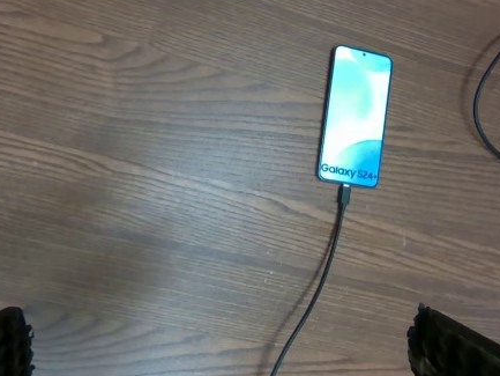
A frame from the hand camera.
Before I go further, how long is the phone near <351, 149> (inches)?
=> About 6.1 inches
